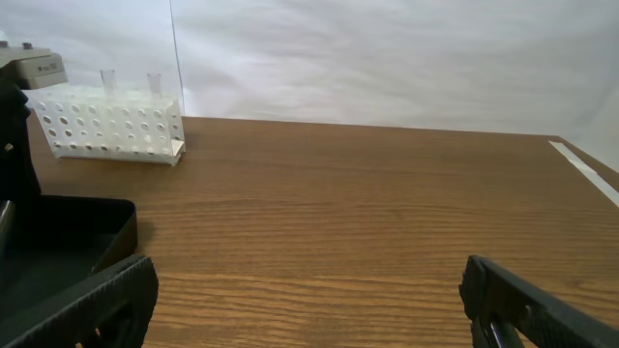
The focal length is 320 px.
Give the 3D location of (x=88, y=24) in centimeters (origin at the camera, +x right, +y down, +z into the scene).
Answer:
(-36.9, -25.5, 52.2)

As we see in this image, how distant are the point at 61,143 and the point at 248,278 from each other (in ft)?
1.184

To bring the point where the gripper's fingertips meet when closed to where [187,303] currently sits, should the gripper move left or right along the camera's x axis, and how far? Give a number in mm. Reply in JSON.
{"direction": "left", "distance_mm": 108}

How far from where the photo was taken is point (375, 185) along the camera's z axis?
1.504 feet

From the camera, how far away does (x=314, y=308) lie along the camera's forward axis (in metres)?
0.282

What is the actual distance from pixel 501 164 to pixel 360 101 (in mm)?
275

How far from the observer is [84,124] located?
1.417 feet

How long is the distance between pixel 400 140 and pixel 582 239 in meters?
0.302

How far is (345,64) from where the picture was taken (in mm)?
576

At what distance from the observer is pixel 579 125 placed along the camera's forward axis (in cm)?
65.9

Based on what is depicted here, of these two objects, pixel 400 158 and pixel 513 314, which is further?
pixel 400 158

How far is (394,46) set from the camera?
56.2 cm

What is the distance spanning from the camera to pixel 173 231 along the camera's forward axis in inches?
13.77

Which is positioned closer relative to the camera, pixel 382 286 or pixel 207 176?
pixel 382 286

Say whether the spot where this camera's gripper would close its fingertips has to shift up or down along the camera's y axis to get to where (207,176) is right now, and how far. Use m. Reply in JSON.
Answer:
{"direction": "up", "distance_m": 0.030}

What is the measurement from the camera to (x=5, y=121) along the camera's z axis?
23.9 cm

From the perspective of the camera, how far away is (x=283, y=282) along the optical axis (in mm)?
303

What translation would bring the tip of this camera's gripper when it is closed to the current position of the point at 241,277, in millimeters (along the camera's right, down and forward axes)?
(-66, 68, 206)

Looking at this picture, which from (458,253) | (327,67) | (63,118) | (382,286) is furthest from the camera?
(327,67)

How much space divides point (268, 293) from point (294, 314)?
0.032 metres

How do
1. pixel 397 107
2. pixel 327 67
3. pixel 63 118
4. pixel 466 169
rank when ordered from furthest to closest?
1. pixel 397 107
2. pixel 327 67
3. pixel 466 169
4. pixel 63 118

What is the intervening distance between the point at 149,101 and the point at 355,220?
0.321 m

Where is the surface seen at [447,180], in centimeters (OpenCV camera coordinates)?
(21.2, 0.5, 48.6)

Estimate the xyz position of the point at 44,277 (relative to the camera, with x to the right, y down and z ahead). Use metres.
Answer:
(-0.241, 0.092, 0.285)

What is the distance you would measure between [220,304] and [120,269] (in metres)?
0.215

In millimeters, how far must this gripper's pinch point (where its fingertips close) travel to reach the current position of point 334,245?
259

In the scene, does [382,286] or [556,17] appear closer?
[382,286]
